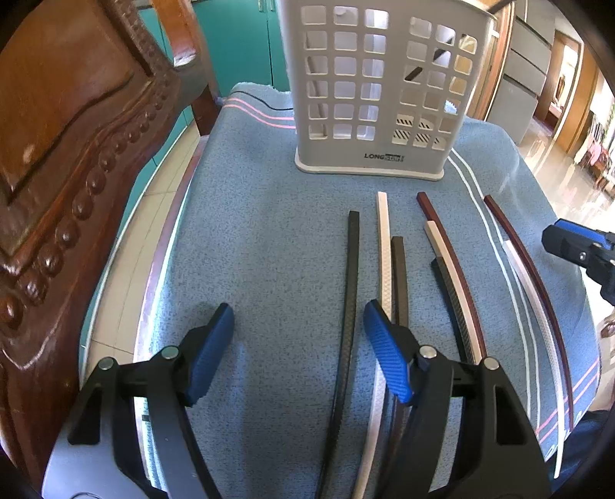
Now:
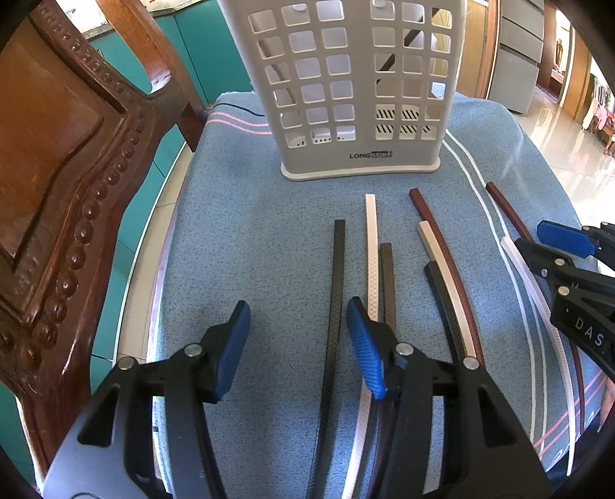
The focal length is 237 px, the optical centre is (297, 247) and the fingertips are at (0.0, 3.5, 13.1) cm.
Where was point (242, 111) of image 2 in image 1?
[259, 102]
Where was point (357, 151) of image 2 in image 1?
[373, 152]
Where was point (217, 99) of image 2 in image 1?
[234, 87]
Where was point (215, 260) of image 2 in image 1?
[228, 239]
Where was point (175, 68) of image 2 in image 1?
[201, 49]
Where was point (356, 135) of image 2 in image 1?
[374, 136]
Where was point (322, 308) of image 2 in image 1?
[336, 292]
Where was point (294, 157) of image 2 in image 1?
[312, 149]
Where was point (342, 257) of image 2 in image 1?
[357, 245]
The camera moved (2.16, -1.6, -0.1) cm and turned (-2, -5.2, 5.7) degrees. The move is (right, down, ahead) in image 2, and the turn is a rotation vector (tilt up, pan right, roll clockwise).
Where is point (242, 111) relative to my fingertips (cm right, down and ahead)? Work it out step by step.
In image 1: (259, 102)
Lens distortion: large, but it mostly cancels out here
Corrected for the turn = (259, 102) rotated by (2, 5.2, -5.7) degrees = (265, 96)
Disparity in x = 265 - 242 = 23 px
Pixels from centre = 265 - 297 = -32 px
Depth = (focal length · move right - pixels from centre · move ahead) / disparity = (237 · 2.16 - (-32) · (-0.1)) / 23 = (511.92 - 3.2) / 23 = 508.72 / 23 = 22.1 cm
Right of the camera ≈ -6.0 cm
Down from the camera ≈ -14.7 cm
Offset = (right, down, depth) - fingertips = (-6.0, -14.7, 22.1) - (0.0, 3.5, 13.1) = (-6.0, -18.2, 9.0) cm
Is that point where the fingertips would close? no
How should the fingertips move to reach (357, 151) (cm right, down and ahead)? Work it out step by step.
In image 1: (373, 152)
Lens distortion: small
Corrected for the turn = (373, 152) rotated by (2, 5.2, -5.7) degrees = (388, 130)
Disparity in x = 388 - 357 = 31 px
Pixels from centre = 388 - 297 = 91 px
Depth = (focal length · move right - pixels from centre · move ahead) / disparity = (237 · 2.16 - 91 · (-0.1)) / 31 = (511.92 - (-9.1)) / 31 = 521.02 / 31 = 16.8 cm
Right of the camera ≈ 4.6 cm
Down from the camera ≈ -7.4 cm
Offset = (right, down, depth) - fingertips = (4.6, -7.4, 16.8) - (0.0, 3.5, 13.1) = (4.6, -10.9, 3.7) cm
Is that point where the fingertips would close? no
